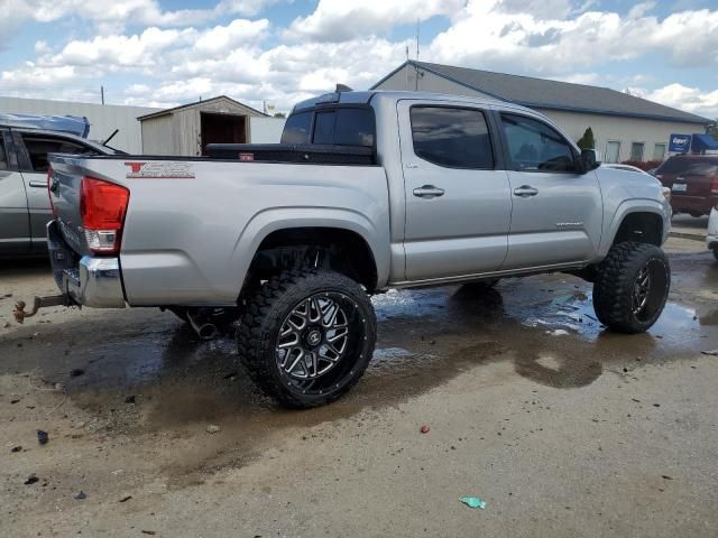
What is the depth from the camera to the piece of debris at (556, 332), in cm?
531.2
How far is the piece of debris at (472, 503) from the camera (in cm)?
268.8
